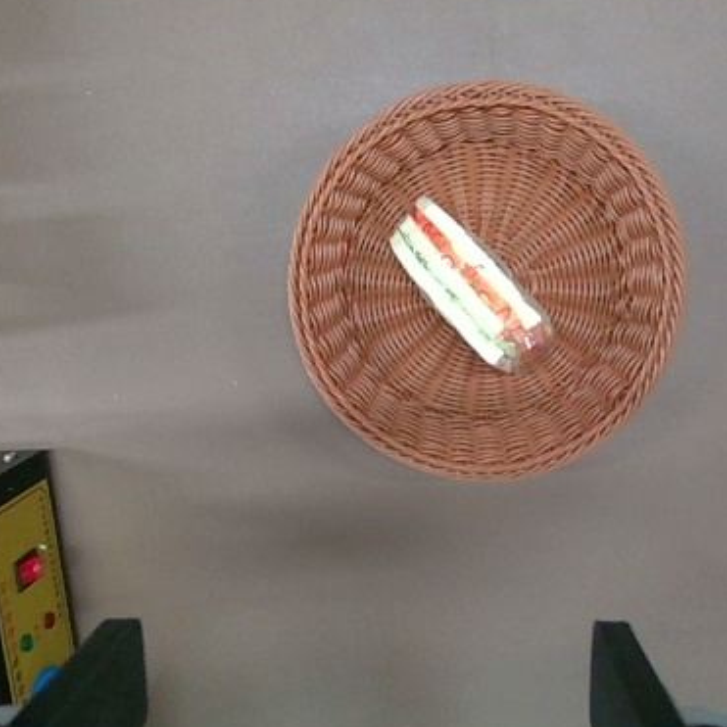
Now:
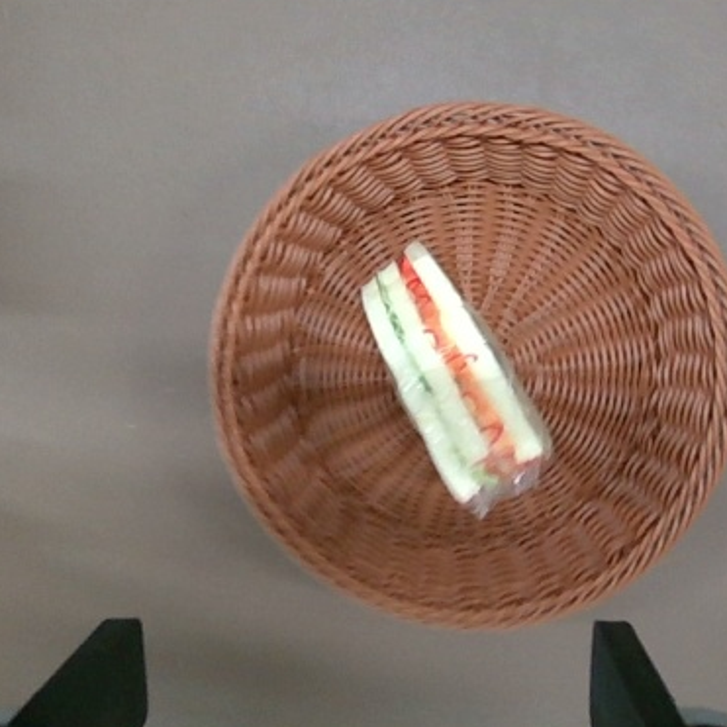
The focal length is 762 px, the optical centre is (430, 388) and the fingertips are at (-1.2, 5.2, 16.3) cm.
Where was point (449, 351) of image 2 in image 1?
[463, 267]
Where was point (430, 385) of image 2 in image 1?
[453, 293]
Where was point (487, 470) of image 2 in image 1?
[506, 339]
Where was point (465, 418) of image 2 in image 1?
[483, 308]
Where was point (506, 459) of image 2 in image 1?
[517, 329]
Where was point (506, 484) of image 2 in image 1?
[521, 348]
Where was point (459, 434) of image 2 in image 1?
[481, 319]
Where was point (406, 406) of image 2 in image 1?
[439, 312]
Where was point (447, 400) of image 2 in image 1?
[468, 300]
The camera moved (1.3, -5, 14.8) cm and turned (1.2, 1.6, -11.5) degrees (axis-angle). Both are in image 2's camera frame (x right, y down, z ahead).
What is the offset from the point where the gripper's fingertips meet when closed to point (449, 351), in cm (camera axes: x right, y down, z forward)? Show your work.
Match in image 1: (463, 267)
Lens distortion: small
Corrected for the turn = (463, 267) rotated by (-1.2, -1.6, 11.5) degrees = (464, 290)
Shift in y = 290 − 351 = -61 px
Pixels from centre = 290 − 388 = -98 px
Depth = (focal length × move down − pixels from centre × move ahead) ÷ shift = (762 × (-5) − (-98) × 14.8) ÷ (-61) = (-3810 − (-1450.4)) ÷ (-61) = -2359.6 ÷ (-61) = 38.7 cm
Right of the camera = (x − centre x) × depth ÷ focal length = (449 − 430) × 38.7 ÷ 762 = 1.0 cm
Down from the camera = (y − centre y) × depth ÷ focal length = (351 − 388) × 38.7 ÷ 762 = -1.9 cm
From the fingertips = (right, down, depth) − fingertips = (1.0, -1.9, 38.7) − (-1.2, 5.2, 16.3) = (2.2, -7.1, 22.4) cm
Between the fingers? no
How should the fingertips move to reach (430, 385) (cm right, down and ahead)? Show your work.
Match in image 1: (453, 293)
Lens distortion: small
Corrected for the turn = (453, 293) rotated by (-1.2, -1.6, 11.5) degrees = (449, 313)
Shift in y = 313 − 385 = -72 px
Pixels from centre = 313 − 388 = -75 px
Depth = (focal length × move down − pixels from centre × move ahead) ÷ shift = (762 × (-5) − (-75) × 14.8) ÷ (-72) = (-3810 − (-1110)) ÷ (-72) = -2700 ÷ (-72) = 37.5 cm
Right of the camera = (x − centre x) × depth ÷ focal length = (430 − 430) × 37.5 ÷ 762 = 0.0 cm
Down from the camera = (y − centre y) × depth ÷ focal length = (385 − 388) × 37.5 ÷ 762 = -0.1 cm
From the fingertips = (right, down, depth) − fingertips = (0.0, -0.1, 37.5) − (-1.2, 5.2, 16.3) = (1.2, -5.3, 21.2) cm
Between the fingers? no
